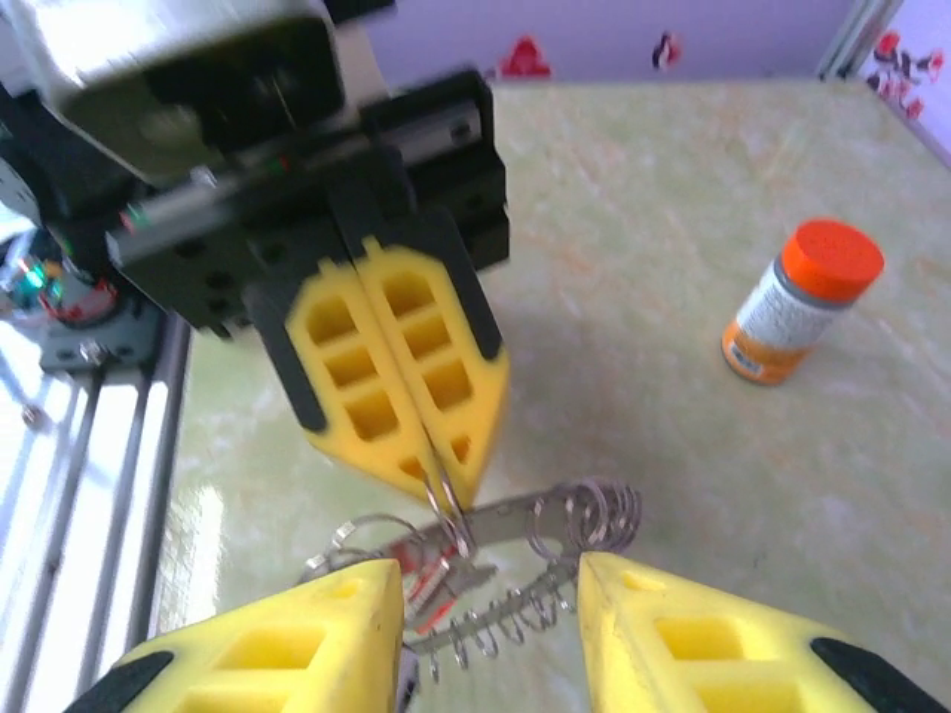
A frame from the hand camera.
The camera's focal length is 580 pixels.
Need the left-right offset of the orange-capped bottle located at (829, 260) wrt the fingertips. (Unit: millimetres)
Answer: 197 millimetres to the right.
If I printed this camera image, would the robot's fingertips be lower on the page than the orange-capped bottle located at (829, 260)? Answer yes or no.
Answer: Yes.
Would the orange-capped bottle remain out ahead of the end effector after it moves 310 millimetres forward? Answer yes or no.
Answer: No.
